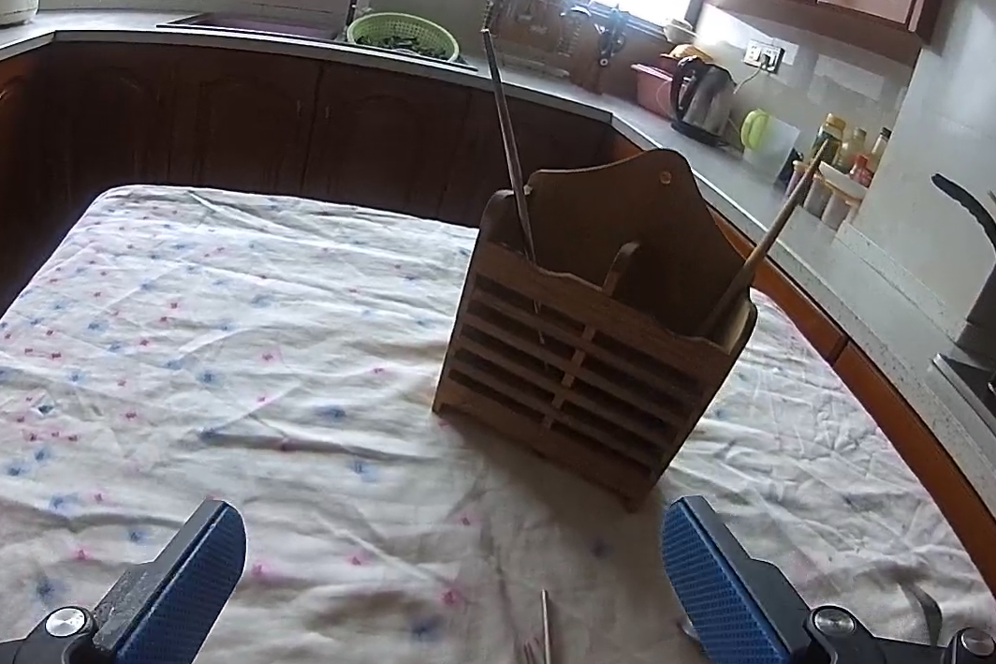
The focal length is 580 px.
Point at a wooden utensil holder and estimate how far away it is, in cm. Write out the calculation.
Pixel: (566, 358)
Endpoints: (476, 242), (730, 369)
Apparent span = √((730 − 476)² + (369 − 242)²) = 284 px
True span ≈ 14.4 cm
Distance from the camera = focal length × true span / apparent span = 580 × 14.4 / 284 = 29.4 cm
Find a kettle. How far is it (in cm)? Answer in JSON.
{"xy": [701, 95], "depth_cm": 136.0}
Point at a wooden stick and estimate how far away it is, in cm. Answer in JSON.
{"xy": [743, 277], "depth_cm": 29.0}
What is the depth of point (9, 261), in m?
1.10
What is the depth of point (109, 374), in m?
0.30
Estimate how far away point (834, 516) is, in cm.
35.0
